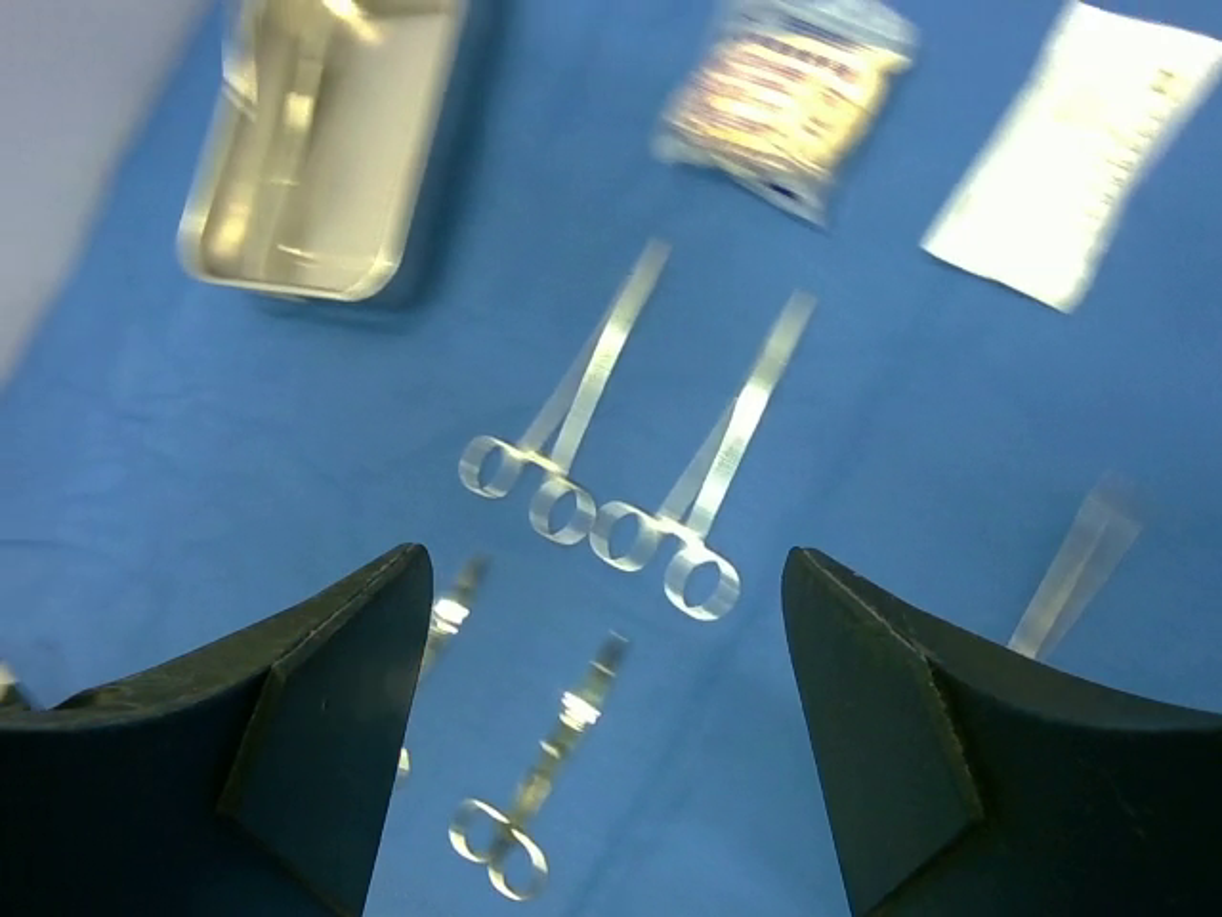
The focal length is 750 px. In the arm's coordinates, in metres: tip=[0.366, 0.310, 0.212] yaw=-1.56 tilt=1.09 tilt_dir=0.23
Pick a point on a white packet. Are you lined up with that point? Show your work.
White packet: at (1114, 86)
Where the gripper would land if lowered vertically: (772, 574)
Offset right in the image ≈ 0.151 m
Offset up in the image ≈ 0.201 m
Image right, in the arm's axes = (cos(yaw), sin(yaw)) = (cos(-1.56), sin(-1.56)) = (0.011, -1.000)
Image up, in the arm's axes = (-sin(yaw), cos(yaw)) = (1.000, 0.011)
Move = offset right × image right + offset up × image up = 0.151 × (0.011, -1.000) + 0.201 × (1.000, 0.011) = (0.203, -0.149) m
Target = tip + move = (0.366, 0.310) + (0.203, -0.149) = (0.569, 0.161) m
Length of the move = √(0.203² + (-0.149)²) = 0.252 m
Lined up (within 0.02 m)? 0.252 ≥ 0.02, so no
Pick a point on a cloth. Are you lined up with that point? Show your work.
Cloth: at (214, 449)
Where the gripper would land if lowered vertically: (772, 574)
Offset right in the image ≈ -0.348 m
Offset up in the image ≈ 0.080 m
Image right, in the arm's axes = (cos(yaw), sin(yaw)) = (cos(-1.56), sin(-1.56)) = (0.011, -1.000)
Image up, in the arm's axes = (-sin(yaw), cos(yaw)) = (1.000, 0.011)
Move = offset right × image right + offset up × image up = -0.348 × (0.011, -1.000) + 0.080 × (1.000, 0.011) = (0.076, 0.349) m
Target = tip + move = (0.366, 0.310) + (0.076, 0.349) = (0.442, 0.659) m
Length of the move = √(0.076² + 0.349²) = 0.357 m
Lined up (within 0.02 m)? 0.357 ≥ 0.02, so no
